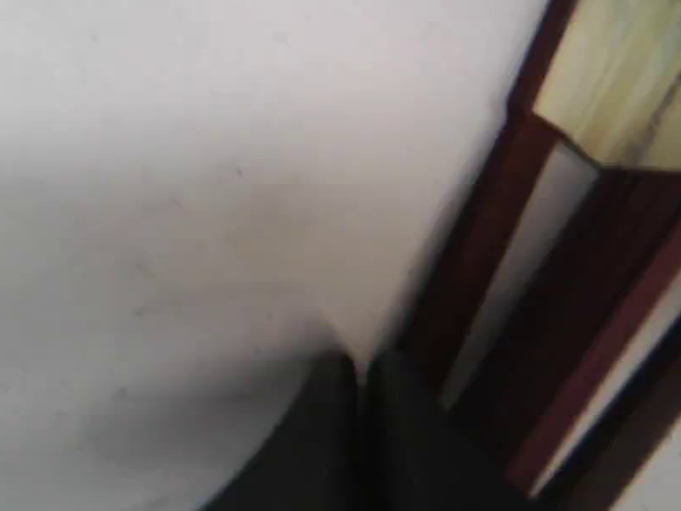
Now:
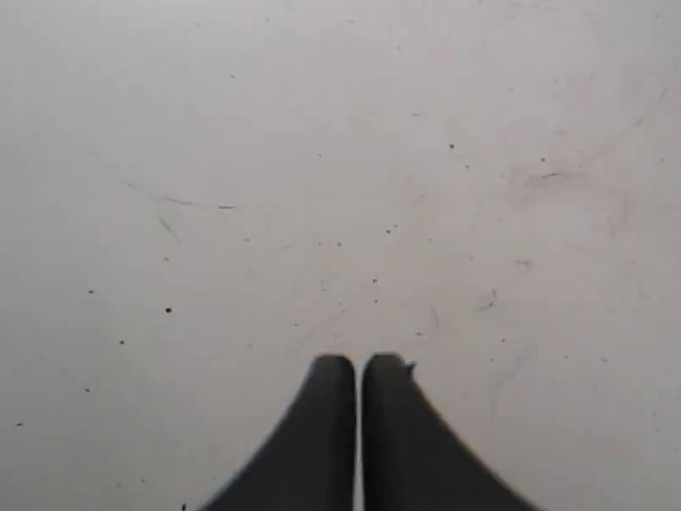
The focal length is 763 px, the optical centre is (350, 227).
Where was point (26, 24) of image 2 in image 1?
out of view
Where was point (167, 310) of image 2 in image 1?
out of view
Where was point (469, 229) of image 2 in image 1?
out of view
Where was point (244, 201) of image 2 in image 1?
out of view
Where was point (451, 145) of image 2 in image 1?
out of view
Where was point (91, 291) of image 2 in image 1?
out of view
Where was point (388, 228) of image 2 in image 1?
out of view
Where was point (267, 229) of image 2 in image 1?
out of view
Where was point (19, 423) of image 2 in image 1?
out of view
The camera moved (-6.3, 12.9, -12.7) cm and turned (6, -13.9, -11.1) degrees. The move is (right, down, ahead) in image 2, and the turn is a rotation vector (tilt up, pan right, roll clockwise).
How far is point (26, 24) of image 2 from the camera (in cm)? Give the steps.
Same point in image 1: out of view, so can't triangulate
Depth ≈ 22.1 cm
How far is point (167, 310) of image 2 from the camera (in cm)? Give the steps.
Same point in image 1: out of view, so can't triangulate
Depth ≈ 23.5 cm
